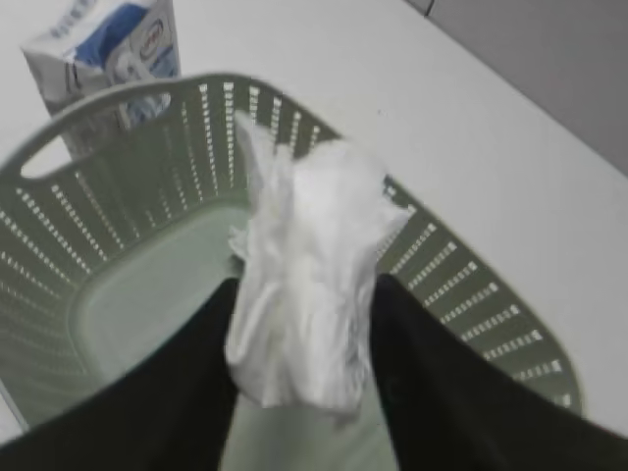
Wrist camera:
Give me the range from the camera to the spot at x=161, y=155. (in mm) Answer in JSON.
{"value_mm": 234}
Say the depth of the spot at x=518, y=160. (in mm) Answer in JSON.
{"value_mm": 327}
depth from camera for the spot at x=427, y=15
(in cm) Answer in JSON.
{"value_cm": 41.2}
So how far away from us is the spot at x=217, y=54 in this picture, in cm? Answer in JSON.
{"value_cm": 34.6}
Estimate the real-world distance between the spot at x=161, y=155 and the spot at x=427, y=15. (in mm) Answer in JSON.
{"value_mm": 284}
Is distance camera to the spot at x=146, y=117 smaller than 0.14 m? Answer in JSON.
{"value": false}
